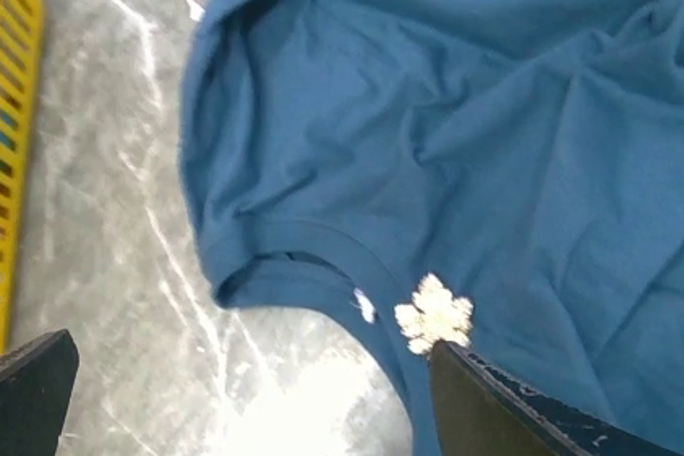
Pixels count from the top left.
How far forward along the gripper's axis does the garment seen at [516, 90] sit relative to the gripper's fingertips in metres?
approximately 0.209 m

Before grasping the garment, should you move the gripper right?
yes

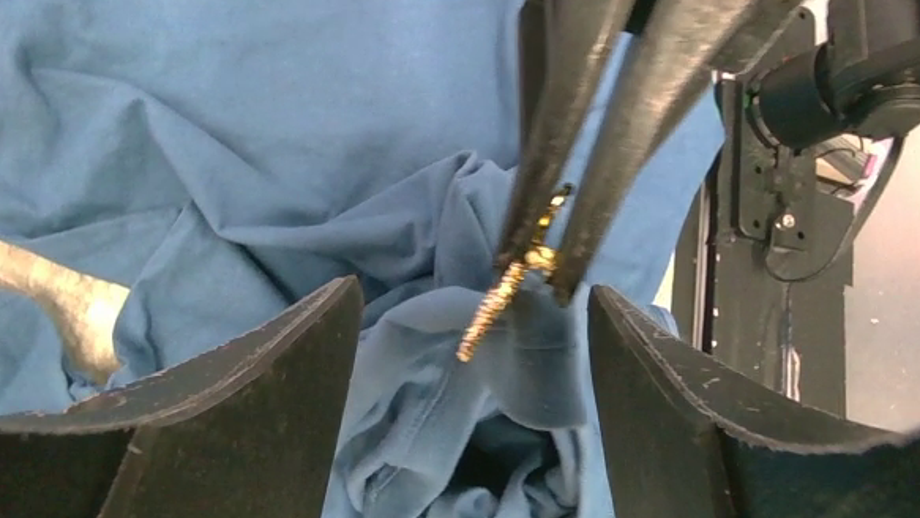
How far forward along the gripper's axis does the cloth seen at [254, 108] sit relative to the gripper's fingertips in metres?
approximately 0.175 m

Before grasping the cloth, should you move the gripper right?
no

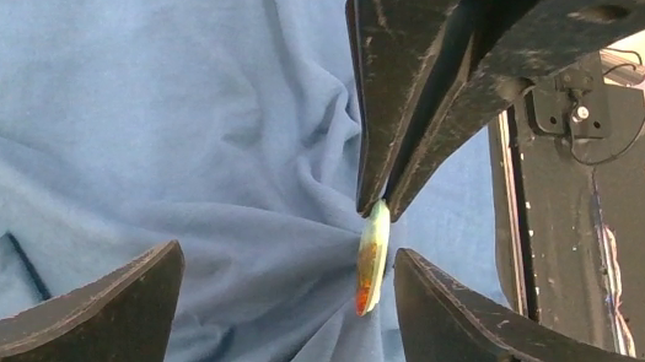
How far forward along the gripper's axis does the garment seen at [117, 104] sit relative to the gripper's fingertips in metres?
approximately 0.153 m

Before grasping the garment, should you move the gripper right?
no

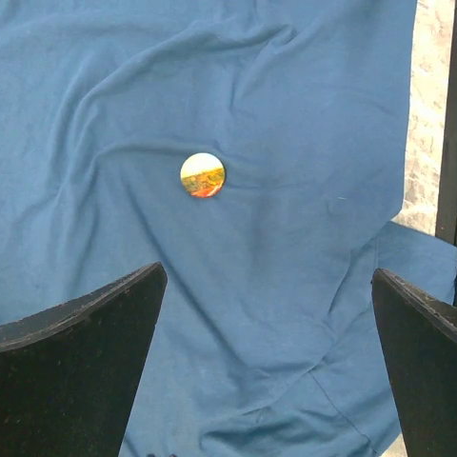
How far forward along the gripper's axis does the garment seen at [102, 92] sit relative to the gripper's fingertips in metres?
approximately 0.258 m

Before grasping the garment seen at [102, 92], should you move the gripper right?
no

